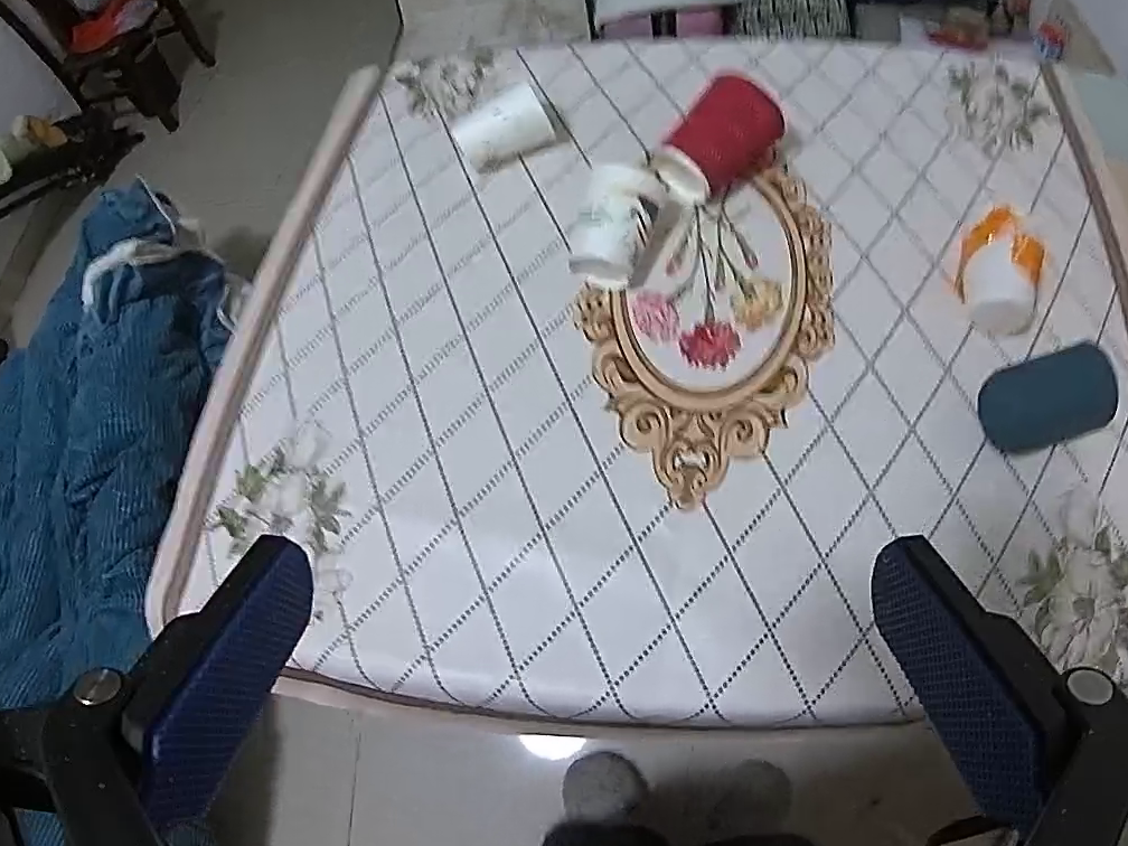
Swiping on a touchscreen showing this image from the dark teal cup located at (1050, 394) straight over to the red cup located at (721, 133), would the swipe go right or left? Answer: left
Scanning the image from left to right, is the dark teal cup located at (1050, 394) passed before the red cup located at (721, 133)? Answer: no
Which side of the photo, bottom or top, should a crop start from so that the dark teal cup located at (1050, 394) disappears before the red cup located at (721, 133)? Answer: bottom
